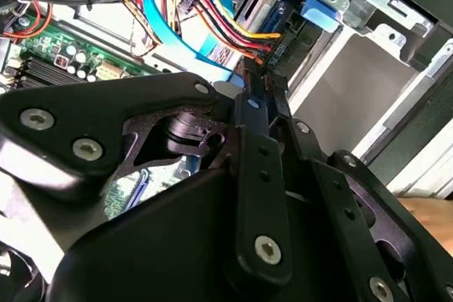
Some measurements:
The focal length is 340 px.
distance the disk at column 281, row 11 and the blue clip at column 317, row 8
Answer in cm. About 1.8 cm.
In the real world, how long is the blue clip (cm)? About 1.8 cm.
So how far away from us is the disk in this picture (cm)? About 16.1 cm.
